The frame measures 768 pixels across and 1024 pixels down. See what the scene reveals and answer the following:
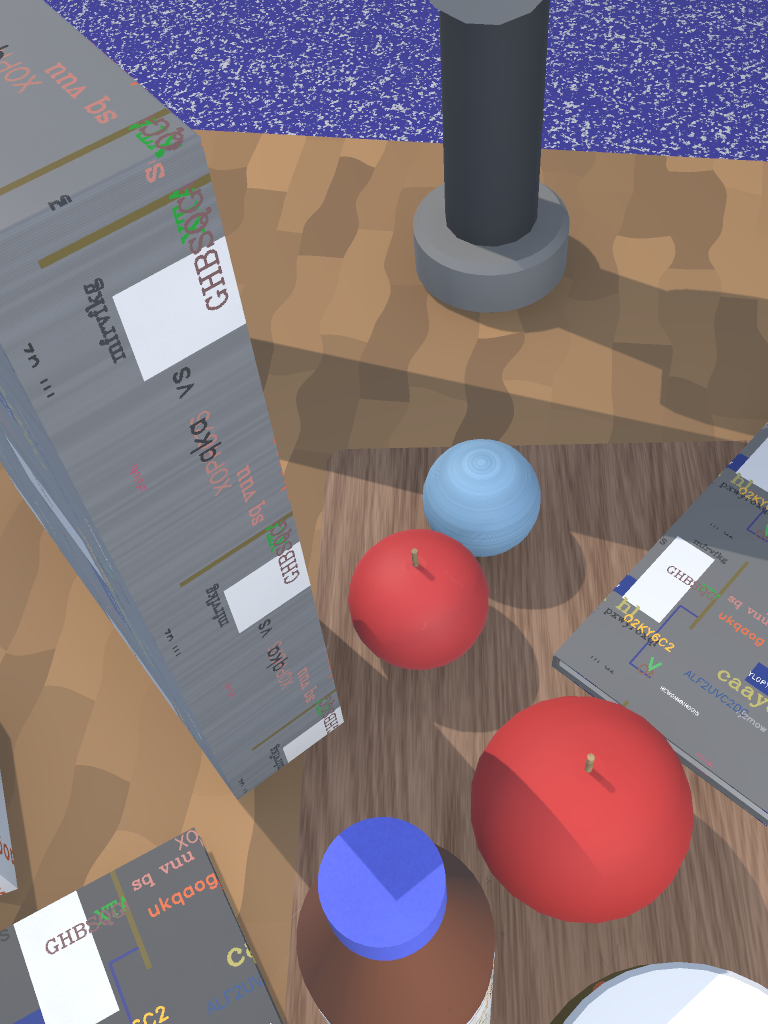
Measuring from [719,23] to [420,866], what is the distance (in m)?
1.90

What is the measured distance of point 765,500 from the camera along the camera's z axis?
0.49 meters

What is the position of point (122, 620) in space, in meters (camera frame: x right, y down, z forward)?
(-0.100, 0.041, 0.406)

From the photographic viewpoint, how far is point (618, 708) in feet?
1.26

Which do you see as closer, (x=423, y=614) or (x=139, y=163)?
(x=139, y=163)

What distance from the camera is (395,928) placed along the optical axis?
243 millimetres

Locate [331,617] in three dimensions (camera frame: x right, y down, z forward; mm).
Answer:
(-24, 48, 483)

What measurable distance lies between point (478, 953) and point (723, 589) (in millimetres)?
238

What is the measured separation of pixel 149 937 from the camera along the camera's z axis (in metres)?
0.40

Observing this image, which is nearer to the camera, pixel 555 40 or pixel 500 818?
pixel 500 818

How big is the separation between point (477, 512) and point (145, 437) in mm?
218

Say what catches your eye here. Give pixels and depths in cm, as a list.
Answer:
- bottle (396, 931): 24.2 cm

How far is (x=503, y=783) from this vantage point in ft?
1.21

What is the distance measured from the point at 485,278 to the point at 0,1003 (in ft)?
1.31

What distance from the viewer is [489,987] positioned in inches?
11.85

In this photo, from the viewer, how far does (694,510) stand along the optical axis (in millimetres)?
489

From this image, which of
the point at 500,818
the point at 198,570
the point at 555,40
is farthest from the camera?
the point at 555,40

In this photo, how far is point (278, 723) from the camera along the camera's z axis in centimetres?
41.4
